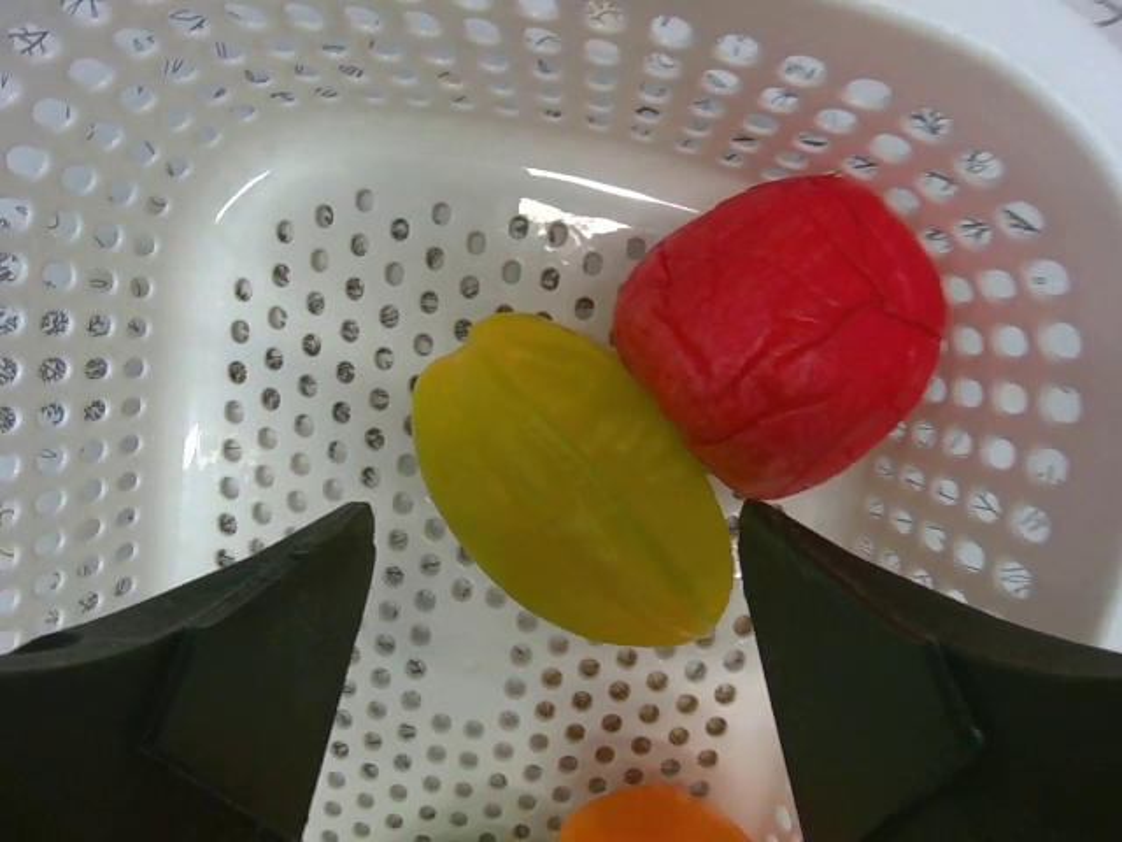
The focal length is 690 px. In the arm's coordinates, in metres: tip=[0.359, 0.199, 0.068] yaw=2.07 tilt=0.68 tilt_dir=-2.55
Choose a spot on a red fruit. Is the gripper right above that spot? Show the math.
Red fruit: at (781, 323)
Spot straight below the gripper: (555, 516)
Gap right in the picture ≈ 0.042 m
Gap up in the picture ≈ 0.042 m
Picture right, in the arm's axes = (cos(yaw), sin(yaw)) = (cos(2.07), sin(2.07)) = (-0.479, 0.878)
Picture up, in the arm's axes = (-sin(yaw), cos(yaw)) = (-0.878, -0.479)
Move = gap right * picture right + gap up * picture up = 0.042 * (-0.479, 0.878) + 0.042 * (-0.878, -0.479) = (-0.057, 0.017) m
Target = tip + move = (0.359, 0.199) + (-0.057, 0.017) = (0.302, 0.216) m
Distance to move = sqrt((-0.057)^2 + 0.017^2) = 0.059 m
Lined up (within 0.02 m)? 0.059 >= 0.02, so no
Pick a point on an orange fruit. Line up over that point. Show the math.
Orange fruit: at (656, 811)
Spot straight below the gripper: (555, 516)
Gap right in the picture ≈ 0.025 m
Gap up in the picture ≈ -0.090 m
Picture right, in the arm's axes = (cos(yaw), sin(yaw)) = (cos(2.07), sin(2.07)) = (-0.479, 0.878)
Picture up, in the arm's axes = (-sin(yaw), cos(yaw)) = (-0.878, -0.479)
Move = gap right * picture right + gap up * picture up = 0.025 * (-0.479, 0.878) + (-0.090) * (-0.878, -0.479) = (0.067, 0.065) m
Target = tip + move = (0.359, 0.199) + (0.067, 0.065) = (0.426, 0.264) m
Distance to move = sqrt(0.067^2 + 0.065^2) = 0.093 m
Lined up before the move (within 0.02 m)? 0.093 >= 0.02, so no
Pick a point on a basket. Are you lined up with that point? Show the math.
Basket: at (270, 202)
Spot straight below the gripper: (555, 516)
Gap right in the picture ≈ -0.082 m
Gap up in the picture ≈ 0.072 m
Picture right, in the arm's axes = (cos(yaw), sin(yaw)) = (cos(2.07), sin(2.07)) = (-0.479, 0.878)
Picture up, in the arm's axes = (-sin(yaw), cos(yaw)) = (-0.878, -0.479)
Move = gap right * picture right + gap up * picture up = -0.082 * (-0.479, 0.878) + 0.072 * (-0.878, -0.479) = (-0.024, -0.106) m
Target = tip + move = (0.359, 0.199) + (-0.024, -0.106) = (0.335, 0.093) m
Distance to move = sqrt((-0.024)^2 + (-0.106)^2) = 0.109 m
Lined up (within 0.02 m)? 0.109 >= 0.02, so no
